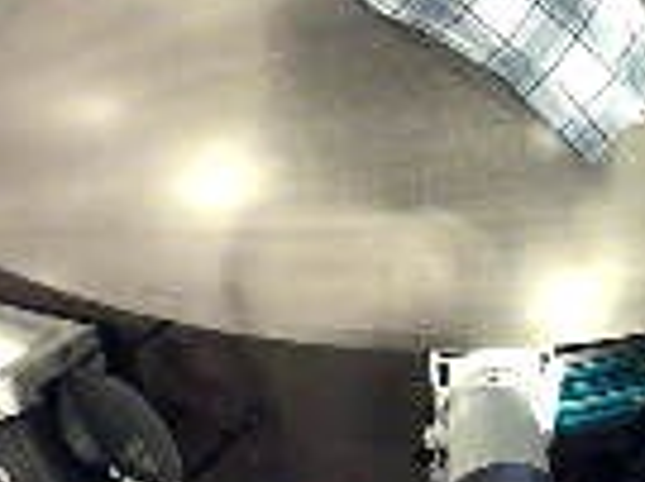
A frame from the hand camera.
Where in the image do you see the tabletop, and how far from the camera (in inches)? x=183, y=83, 11 inches
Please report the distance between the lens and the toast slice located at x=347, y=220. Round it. I don't see a toast slice.
